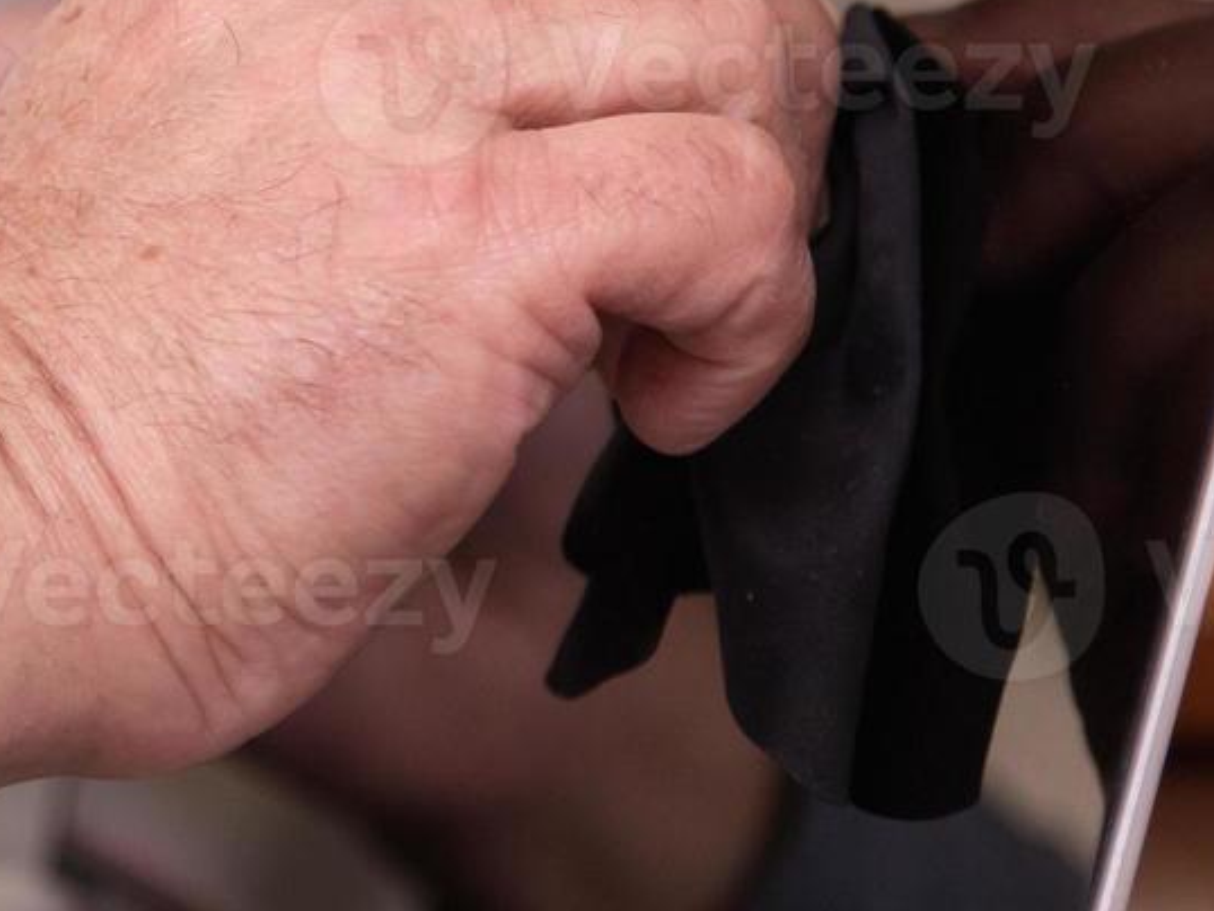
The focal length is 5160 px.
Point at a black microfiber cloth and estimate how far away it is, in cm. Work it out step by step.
Position in the image: (829, 479)
Opposite edges: (775, 758), (910, 34)
Size in pixels = √((910 − 775)² + (758 − 34)²) = 736 px
True size ≈ 10.8 cm
Distance = focal length × true size / size in pixels = 5160 × 10.8 / 736 = 75.7 cm
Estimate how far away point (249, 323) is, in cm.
72.2
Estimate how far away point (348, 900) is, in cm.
89.4
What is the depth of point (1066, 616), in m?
0.733
